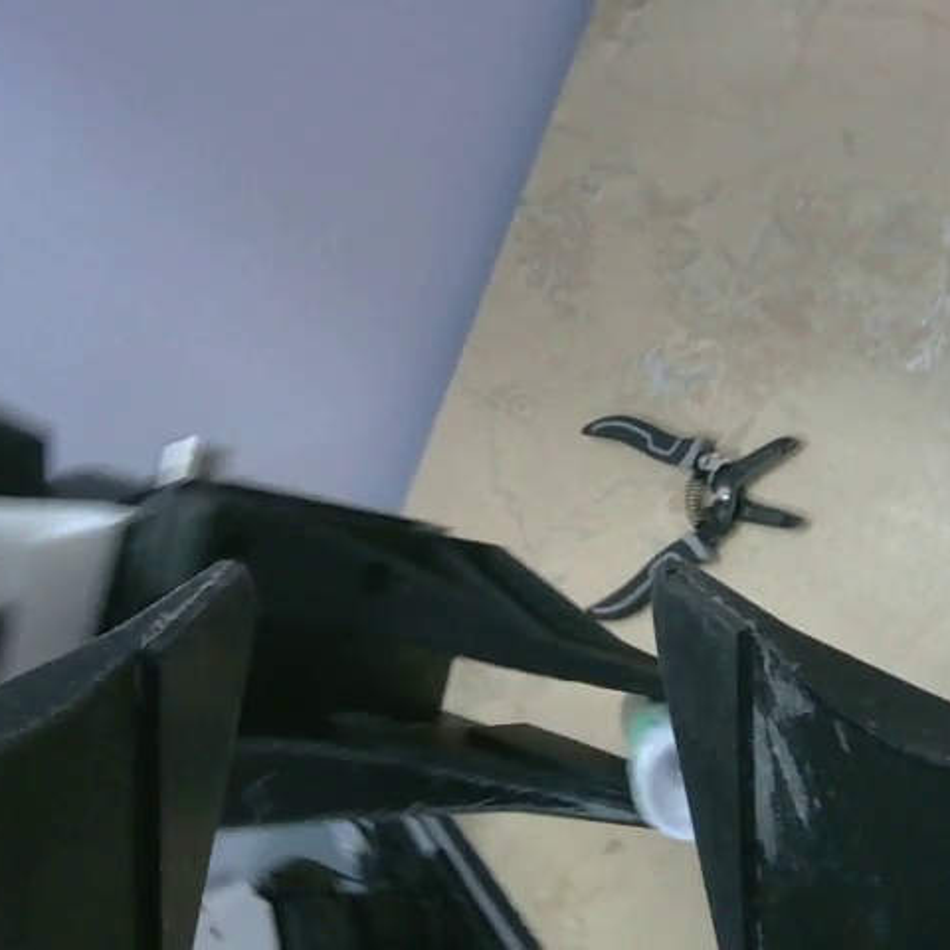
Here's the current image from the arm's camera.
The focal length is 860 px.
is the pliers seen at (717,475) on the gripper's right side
yes
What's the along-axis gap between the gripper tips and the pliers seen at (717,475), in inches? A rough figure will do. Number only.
10
